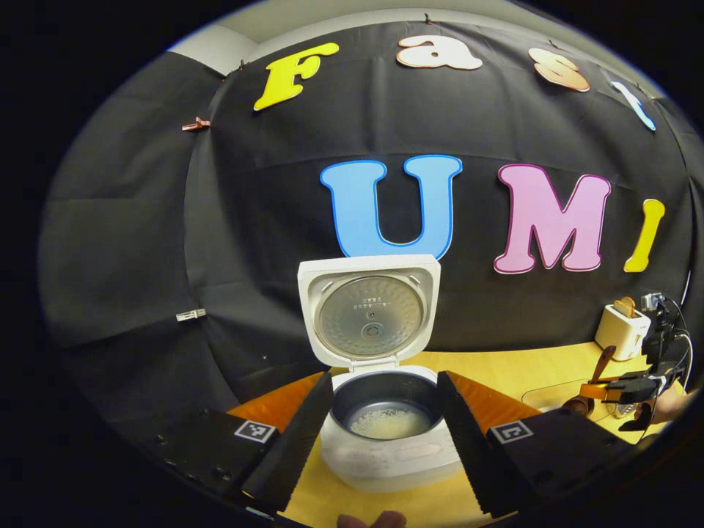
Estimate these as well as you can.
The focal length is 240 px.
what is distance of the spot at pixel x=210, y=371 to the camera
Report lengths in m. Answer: about 0.607 metres
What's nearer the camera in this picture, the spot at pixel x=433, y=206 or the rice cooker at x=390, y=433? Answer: the rice cooker at x=390, y=433
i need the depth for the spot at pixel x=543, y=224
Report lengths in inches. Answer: about 16.4 inches
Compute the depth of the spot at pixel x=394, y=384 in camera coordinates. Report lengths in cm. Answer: about 42.6 centimetres
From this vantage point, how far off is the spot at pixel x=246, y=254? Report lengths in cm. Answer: about 71.2 centimetres
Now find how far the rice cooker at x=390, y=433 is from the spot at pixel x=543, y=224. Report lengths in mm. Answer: about 632 millimetres
